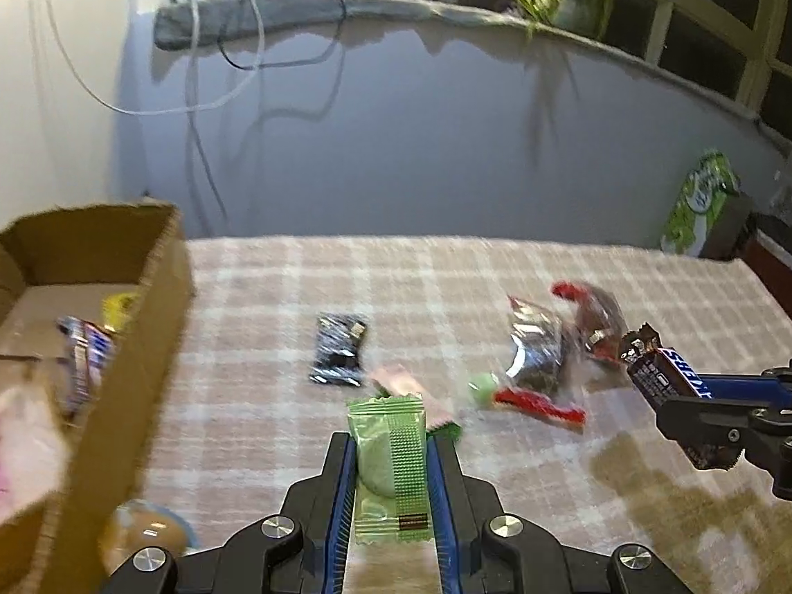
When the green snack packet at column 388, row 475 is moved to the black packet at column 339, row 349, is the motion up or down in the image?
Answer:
up
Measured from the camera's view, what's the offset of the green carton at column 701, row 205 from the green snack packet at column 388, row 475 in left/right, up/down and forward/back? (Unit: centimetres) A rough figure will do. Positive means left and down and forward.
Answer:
(-70, -33, 62)
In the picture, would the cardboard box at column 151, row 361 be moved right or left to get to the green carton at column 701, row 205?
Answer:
right
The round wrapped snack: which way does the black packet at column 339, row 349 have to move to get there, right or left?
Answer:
left
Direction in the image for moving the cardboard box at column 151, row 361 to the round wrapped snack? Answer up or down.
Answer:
down
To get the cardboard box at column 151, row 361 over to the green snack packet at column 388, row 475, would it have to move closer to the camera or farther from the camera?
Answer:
closer
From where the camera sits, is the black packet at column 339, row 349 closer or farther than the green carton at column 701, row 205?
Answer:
closer
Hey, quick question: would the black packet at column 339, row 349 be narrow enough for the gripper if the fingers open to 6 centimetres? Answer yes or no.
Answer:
yes
